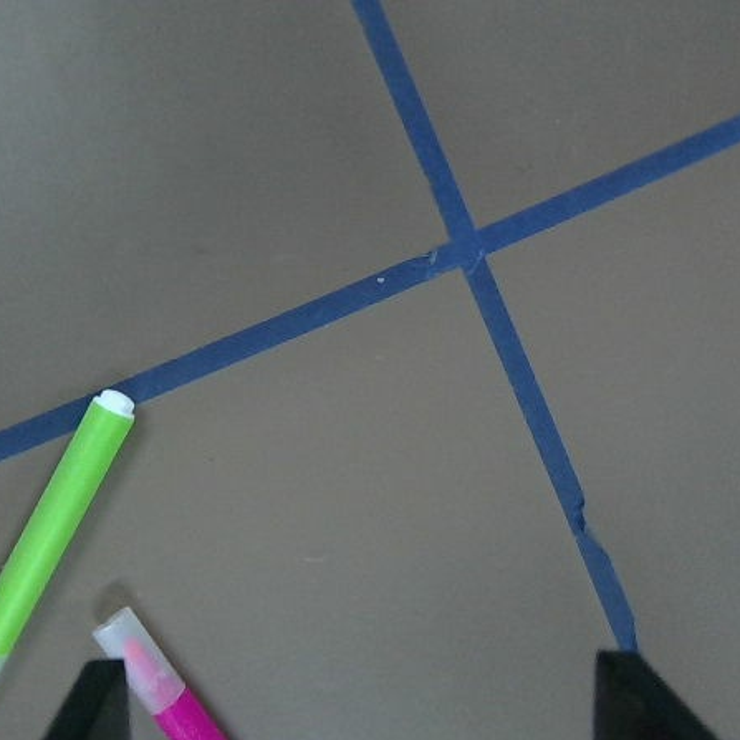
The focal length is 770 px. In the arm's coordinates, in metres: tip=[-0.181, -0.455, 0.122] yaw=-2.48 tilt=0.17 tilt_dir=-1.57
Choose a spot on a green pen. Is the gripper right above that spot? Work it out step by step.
Green pen: pixel (103, 429)
Where the gripper would land: (300, 562)
Error right in the image ≈ -0.067 m
Error up in the image ≈ 0.051 m
Image right, in the arm's axes = (cos(yaw), sin(yaw)) = (cos(-2.48), sin(-2.48)) = (-0.789, -0.614)
Image up, in the arm's axes = (-sin(yaw), cos(yaw)) = (0.614, -0.789)
Move = error right × image right + error up × image up = -0.067 × (-0.789, -0.614) + 0.051 × (0.614, -0.789) = (0.084, 0.001) m
New position = tip + move = (-0.181, -0.455) + (0.084, 0.001) = (-0.097, -0.454) m
Length of the move = √(0.084² + 0.001²) = 0.084 m
Lined up (within 0.02 m)? 0.084 ≥ 0.02, so no
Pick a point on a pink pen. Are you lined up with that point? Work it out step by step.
Pink pen: pixel (172, 704)
Where the gripper would land: (300, 562)
Error right in the image ≈ -0.046 m
Error up in the image ≈ -0.045 m
Image right, in the arm's axes = (cos(yaw), sin(yaw)) = (cos(-2.48), sin(-2.48)) = (-0.789, -0.614)
Image up, in the arm's axes = (-sin(yaw), cos(yaw)) = (0.614, -0.789)
Move = error right × image right + error up × image up = -0.046 × (-0.789, -0.614) + (-0.045) × (0.614, -0.789) = (0.009, 0.064) m
New position = tip + move = (-0.181, -0.455) + (0.009, 0.064) = (-0.172, -0.391) m
Length of the move = √(0.009² + 0.064²) = 0.065 m
Lined up (within 0.02 m)? 0.065 ≥ 0.02, so no
